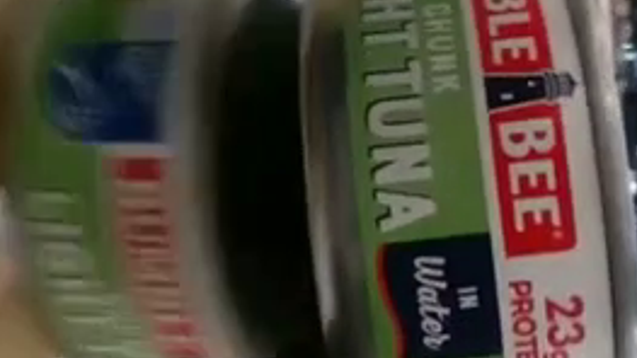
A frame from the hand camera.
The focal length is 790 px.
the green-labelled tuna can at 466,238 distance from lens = 84 millimeters.
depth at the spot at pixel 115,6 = 109 millimeters.
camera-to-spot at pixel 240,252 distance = 105 millimeters.
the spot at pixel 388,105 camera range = 87 millimeters.
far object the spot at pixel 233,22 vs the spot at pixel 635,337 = The spot at pixel 233,22.
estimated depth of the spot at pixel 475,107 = 85 millimeters.
